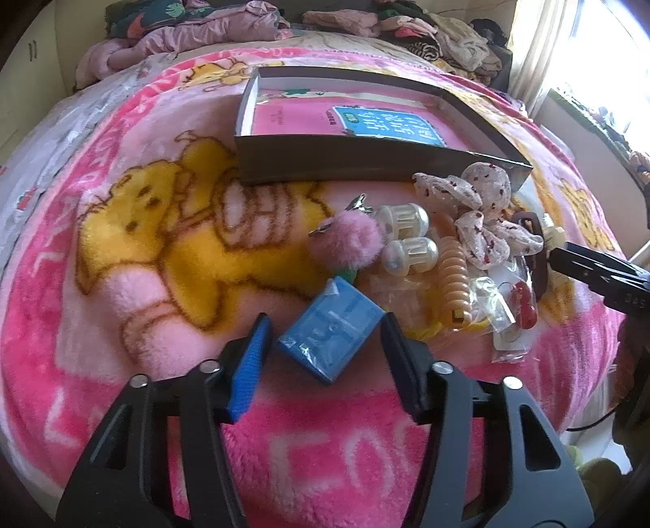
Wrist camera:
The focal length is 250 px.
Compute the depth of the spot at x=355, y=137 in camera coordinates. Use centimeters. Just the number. 15.4
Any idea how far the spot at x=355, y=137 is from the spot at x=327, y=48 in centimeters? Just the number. 84.6
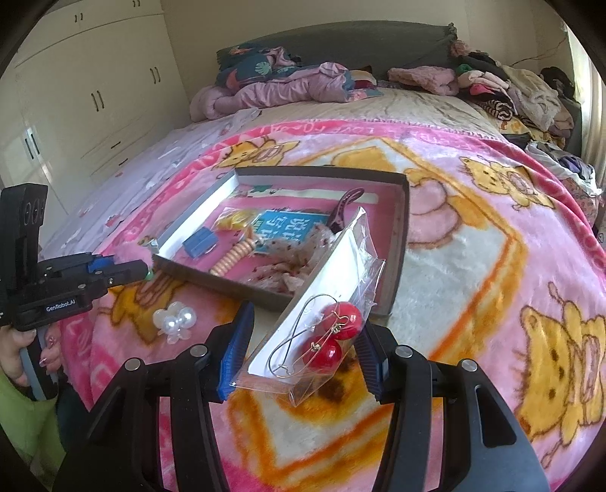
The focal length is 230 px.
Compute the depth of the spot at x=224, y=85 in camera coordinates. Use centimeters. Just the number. 119.0
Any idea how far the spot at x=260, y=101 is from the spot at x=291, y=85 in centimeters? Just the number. 21.0
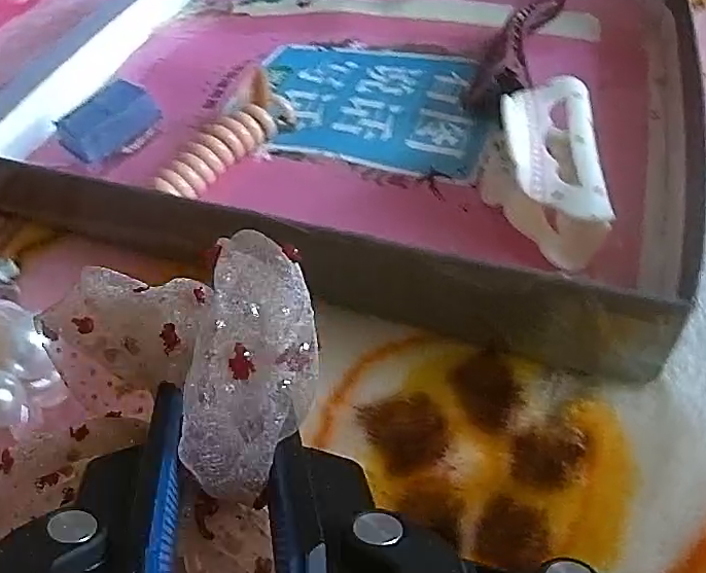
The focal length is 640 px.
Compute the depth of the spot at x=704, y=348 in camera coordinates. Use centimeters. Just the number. 18.0
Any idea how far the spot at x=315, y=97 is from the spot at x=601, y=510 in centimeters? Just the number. 20.9
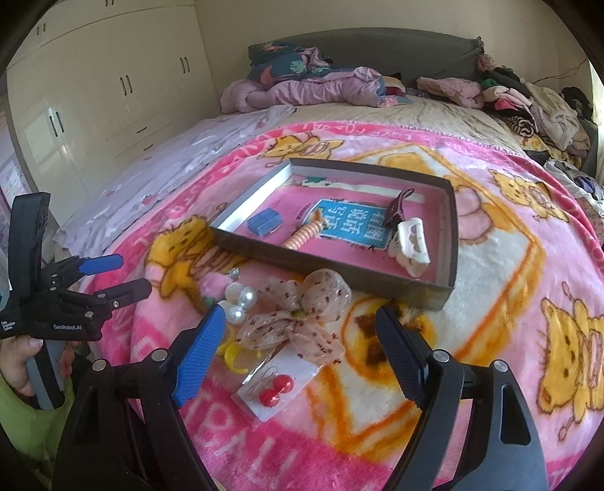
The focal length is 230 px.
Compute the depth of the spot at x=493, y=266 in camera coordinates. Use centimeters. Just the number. 21.4
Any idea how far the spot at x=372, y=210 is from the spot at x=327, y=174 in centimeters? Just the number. 13.4
